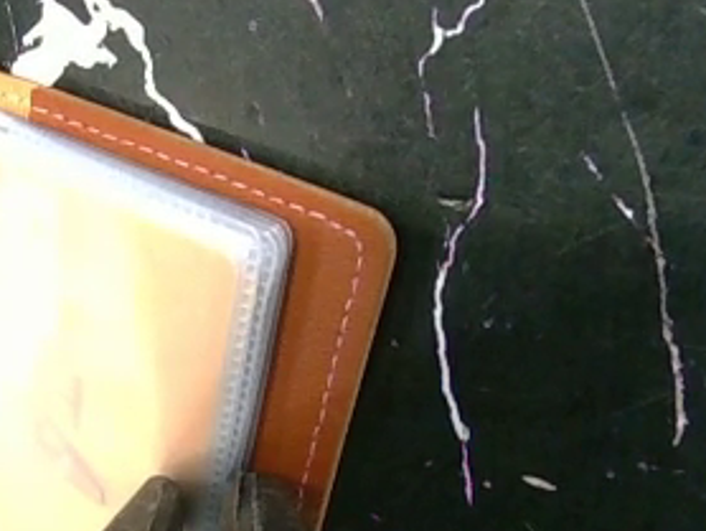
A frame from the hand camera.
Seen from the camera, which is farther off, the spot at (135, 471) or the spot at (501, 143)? The spot at (135, 471)
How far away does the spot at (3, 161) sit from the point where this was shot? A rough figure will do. 141 millimetres
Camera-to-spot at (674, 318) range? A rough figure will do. 122 millimetres
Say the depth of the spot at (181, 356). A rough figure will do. 139 millimetres
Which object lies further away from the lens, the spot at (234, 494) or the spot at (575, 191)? The spot at (234, 494)
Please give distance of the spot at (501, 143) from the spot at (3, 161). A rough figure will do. 70 millimetres
